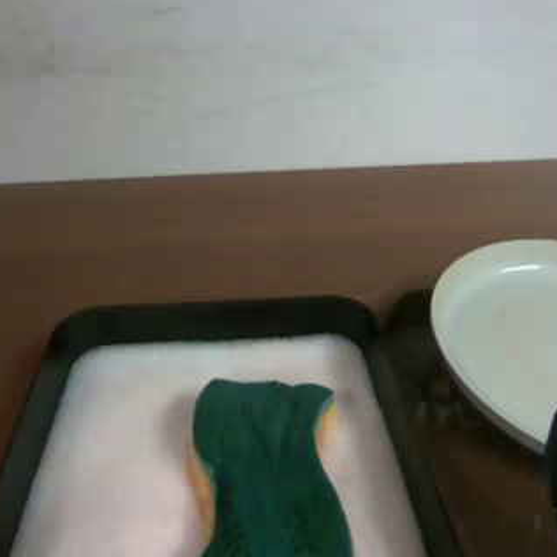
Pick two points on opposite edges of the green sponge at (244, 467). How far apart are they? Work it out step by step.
Physical span ~ 6.1 cm
Edges: (191, 467), (321, 467)
Span in pixels = 321 - 191 = 130 px
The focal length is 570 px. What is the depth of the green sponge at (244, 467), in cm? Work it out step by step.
Depth = focal length * physical span / span in pixels = 570 * 6.1 / 130 = 26.7 cm
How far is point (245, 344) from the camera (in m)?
0.355
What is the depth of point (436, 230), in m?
0.512
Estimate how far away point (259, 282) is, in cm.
44.0
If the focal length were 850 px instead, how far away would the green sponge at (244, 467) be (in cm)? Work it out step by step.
Depth = focal length * physical span / span in pixels = 850 * 6.1 / 130 = 39.9 cm
